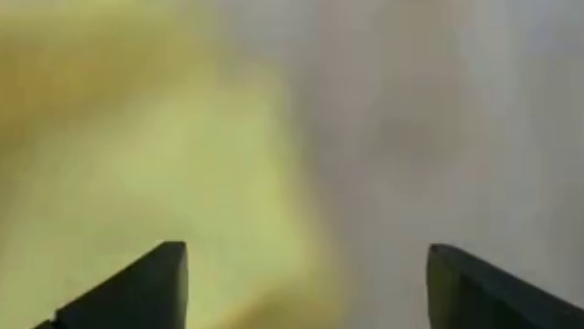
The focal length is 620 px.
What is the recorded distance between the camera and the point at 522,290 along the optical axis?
0.09m

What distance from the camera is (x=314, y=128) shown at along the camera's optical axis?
242 mm

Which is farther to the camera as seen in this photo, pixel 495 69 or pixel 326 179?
pixel 495 69

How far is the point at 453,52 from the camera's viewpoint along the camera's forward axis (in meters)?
0.28

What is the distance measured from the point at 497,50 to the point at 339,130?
97 millimetres

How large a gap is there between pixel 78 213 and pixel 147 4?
87mm

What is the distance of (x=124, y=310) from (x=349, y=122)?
181 mm

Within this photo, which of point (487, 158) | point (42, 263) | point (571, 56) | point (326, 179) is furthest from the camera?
point (571, 56)

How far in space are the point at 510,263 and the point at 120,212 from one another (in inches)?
6.07

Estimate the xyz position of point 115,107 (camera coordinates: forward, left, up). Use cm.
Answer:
(21.5, 6.3, 2.0)

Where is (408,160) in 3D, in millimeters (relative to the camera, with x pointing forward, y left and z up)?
(251, -46, 2)

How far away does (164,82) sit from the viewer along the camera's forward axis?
0.23 m

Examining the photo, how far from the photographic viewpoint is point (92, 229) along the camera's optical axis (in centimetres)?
19.8

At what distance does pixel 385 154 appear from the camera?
0.816 feet

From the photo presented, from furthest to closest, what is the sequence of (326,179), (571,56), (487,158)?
(571,56)
(487,158)
(326,179)

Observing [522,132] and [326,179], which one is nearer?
[326,179]

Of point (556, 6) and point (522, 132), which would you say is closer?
point (522, 132)

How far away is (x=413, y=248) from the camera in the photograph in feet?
0.78

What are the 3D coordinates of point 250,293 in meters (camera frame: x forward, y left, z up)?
(0.209, 0.015, -0.044)

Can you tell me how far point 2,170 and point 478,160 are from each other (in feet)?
0.61

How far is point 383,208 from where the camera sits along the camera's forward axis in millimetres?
240

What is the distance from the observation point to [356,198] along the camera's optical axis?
0.24 meters

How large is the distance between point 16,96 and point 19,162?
2.4 centimetres
